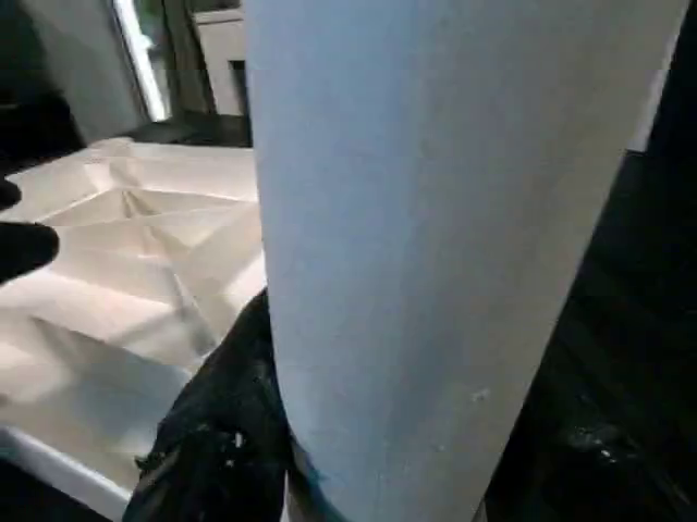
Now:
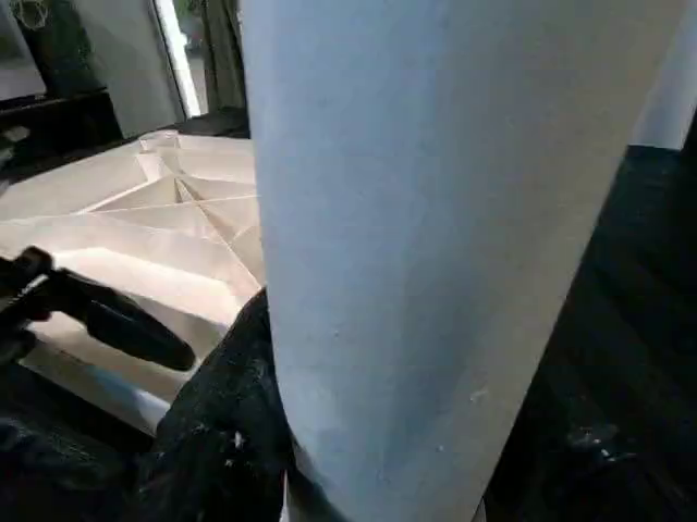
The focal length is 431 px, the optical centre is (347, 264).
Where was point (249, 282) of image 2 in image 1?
[198, 307]
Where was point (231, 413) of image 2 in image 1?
on the gripper
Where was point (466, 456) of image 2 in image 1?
on the gripper
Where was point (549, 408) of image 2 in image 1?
on the gripper
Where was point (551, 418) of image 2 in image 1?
on the gripper
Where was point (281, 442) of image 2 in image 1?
on the gripper
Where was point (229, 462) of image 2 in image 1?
on the gripper
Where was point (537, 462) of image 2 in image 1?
on the gripper
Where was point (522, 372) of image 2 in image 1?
on the gripper
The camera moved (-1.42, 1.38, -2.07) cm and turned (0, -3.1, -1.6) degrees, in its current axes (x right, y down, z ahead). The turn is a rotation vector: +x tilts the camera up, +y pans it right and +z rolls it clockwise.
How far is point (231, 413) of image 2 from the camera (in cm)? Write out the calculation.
Same point in image 1: it moves with the camera, so can't triangulate
Depth by eye ≈ 6.3 cm
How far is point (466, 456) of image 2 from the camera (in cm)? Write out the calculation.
Same point in image 1: it moves with the camera, so can't triangulate
Depth by eye ≈ 6.7 cm
